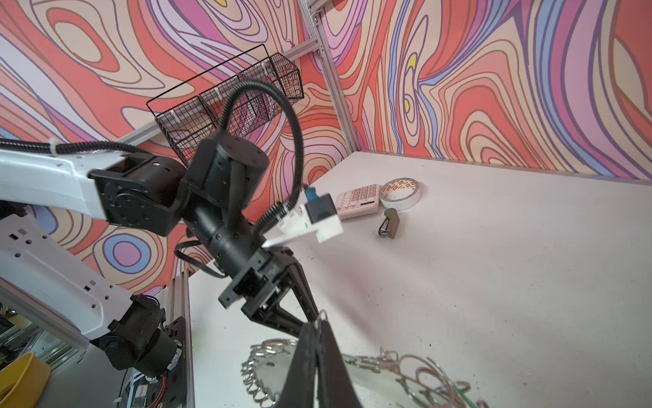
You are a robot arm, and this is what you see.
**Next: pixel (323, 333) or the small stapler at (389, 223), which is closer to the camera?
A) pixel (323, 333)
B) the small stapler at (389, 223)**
A

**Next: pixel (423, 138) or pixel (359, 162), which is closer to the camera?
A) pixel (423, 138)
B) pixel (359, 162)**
A

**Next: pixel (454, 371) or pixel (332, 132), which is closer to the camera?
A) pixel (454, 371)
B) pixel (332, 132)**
A

